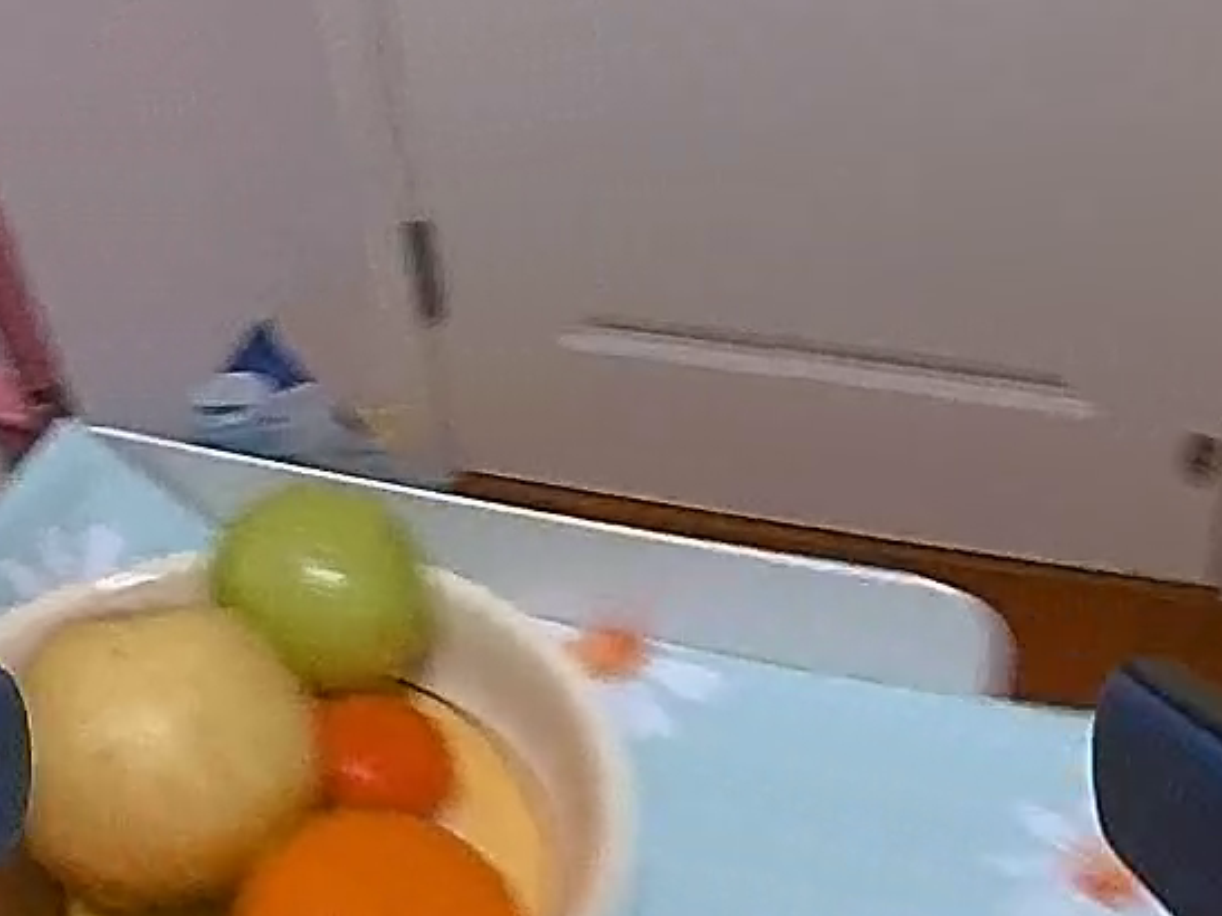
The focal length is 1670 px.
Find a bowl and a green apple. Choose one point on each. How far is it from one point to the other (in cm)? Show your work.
Bowl: pixel (494, 664), depth ~ 41.5 cm
Green apple: pixel (320, 575), depth ~ 39.0 cm
Offset across the image ~ 4.9 cm
Depth offset = 41.5 - 39.0 = 2.5 cm
Distance = sqrt(offset across the image**2 + depth offset**2) = sqrt(4.9**2 + 2.5**2) = 5.5 cm
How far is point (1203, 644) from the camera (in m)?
1.401
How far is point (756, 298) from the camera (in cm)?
146.8
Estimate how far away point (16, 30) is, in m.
1.117
